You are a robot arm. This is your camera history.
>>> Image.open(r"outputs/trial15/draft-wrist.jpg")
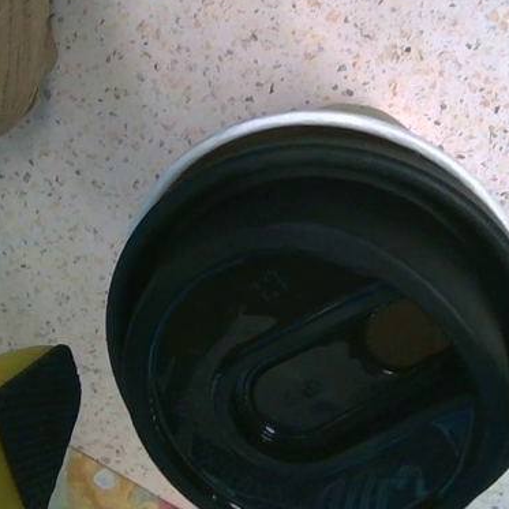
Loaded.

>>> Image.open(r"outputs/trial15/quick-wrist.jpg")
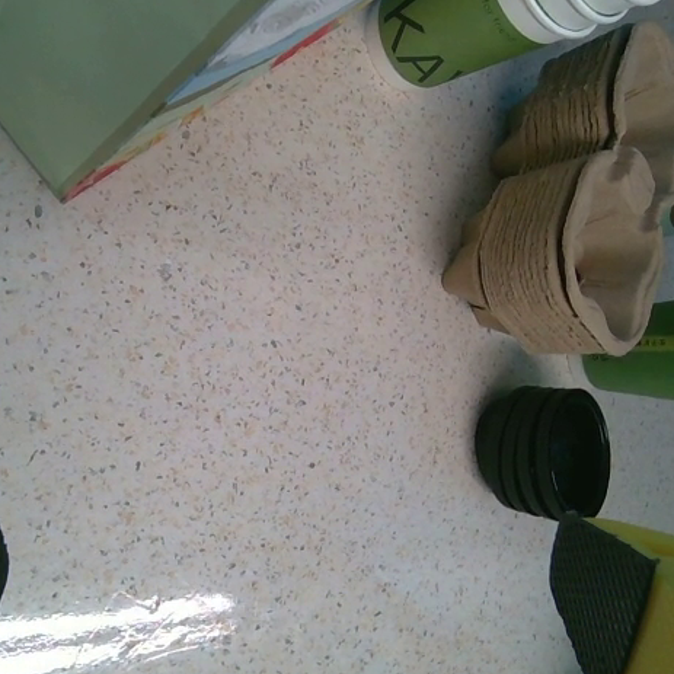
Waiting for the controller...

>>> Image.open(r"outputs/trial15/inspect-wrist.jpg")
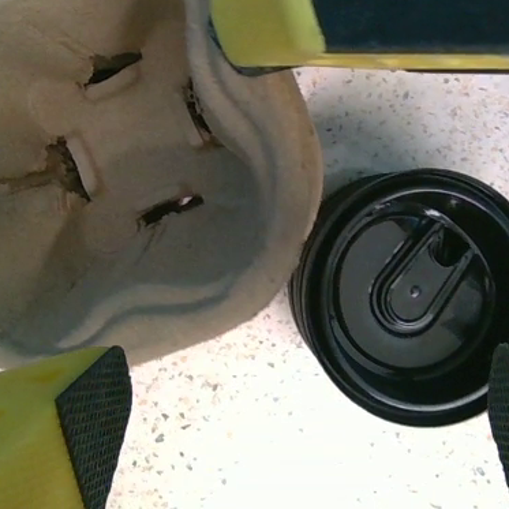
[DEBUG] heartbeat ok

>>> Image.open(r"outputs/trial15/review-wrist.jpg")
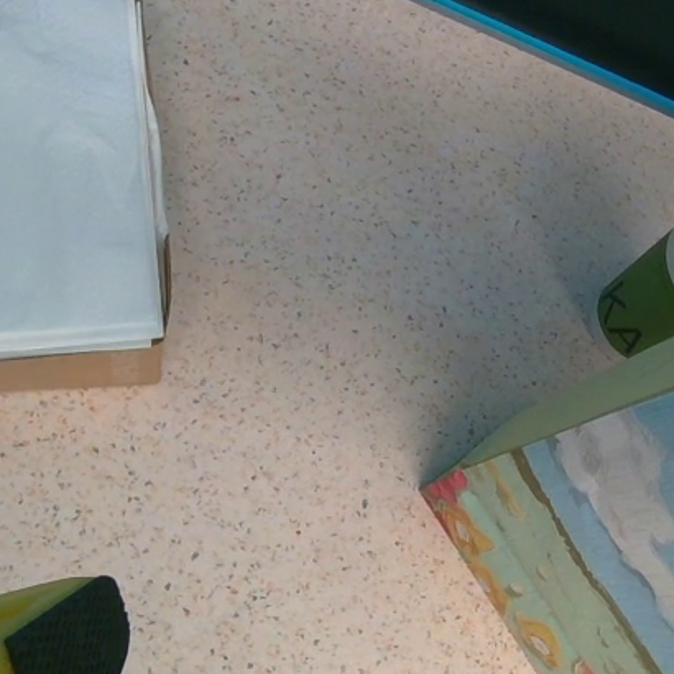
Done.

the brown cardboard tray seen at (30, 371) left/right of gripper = left
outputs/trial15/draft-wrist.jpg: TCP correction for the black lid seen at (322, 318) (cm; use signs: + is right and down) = (+0.2, -1.2)
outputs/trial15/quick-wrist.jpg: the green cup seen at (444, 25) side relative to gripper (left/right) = right
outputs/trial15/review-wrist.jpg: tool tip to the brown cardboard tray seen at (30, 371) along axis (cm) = 19.3
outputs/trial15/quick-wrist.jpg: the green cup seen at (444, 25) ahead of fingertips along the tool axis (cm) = 28.4
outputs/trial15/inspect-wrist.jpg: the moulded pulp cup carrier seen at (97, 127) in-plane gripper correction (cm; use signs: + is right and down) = (-6.5, -1.3)
